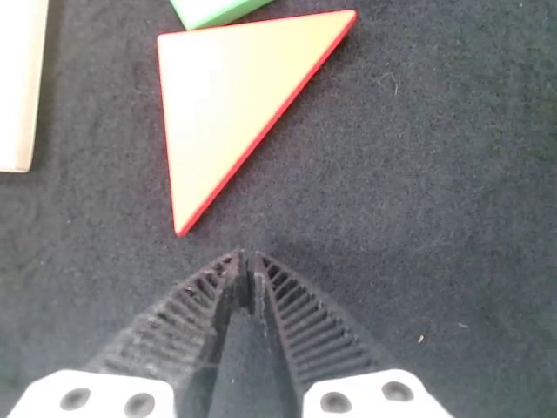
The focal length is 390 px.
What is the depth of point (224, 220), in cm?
13.9
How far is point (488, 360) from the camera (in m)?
0.135
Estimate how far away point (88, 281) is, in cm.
13.9
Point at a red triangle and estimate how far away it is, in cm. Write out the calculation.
Position in the image: (227, 104)
Opposite edges: (158, 36), (271, 127)
Apparent span = sqrt((271 - 158)**2 + (127 - 36)**2) = 145 px
True span ~ 4.9 cm
Distance from the camera = focal length * true span / apparent span = 390 * 4.9 / 145 = 13.2 cm
